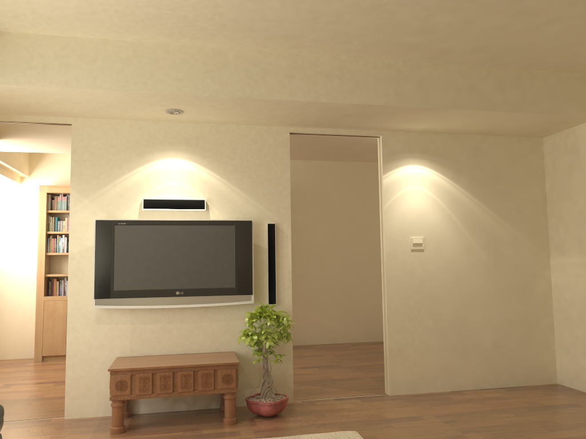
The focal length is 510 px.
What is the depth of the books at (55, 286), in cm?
728.5
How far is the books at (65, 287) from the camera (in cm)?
731.8
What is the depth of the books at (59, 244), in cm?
730.9
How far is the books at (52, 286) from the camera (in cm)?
728.2
